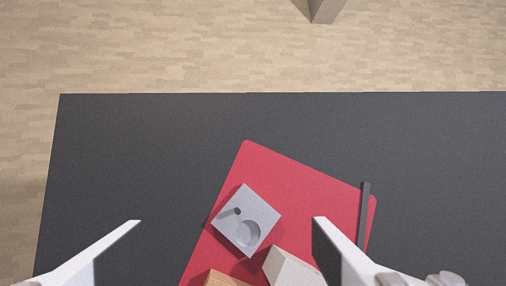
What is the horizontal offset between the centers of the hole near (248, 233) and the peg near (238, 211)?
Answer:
4.2 centimetres
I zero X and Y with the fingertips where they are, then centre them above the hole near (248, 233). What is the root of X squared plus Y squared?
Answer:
6.2 centimetres
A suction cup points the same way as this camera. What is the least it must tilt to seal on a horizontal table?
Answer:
16°
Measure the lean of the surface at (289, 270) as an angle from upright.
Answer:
90°
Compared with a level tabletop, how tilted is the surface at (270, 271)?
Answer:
90°
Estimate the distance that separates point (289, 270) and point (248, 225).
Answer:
10.1 centimetres
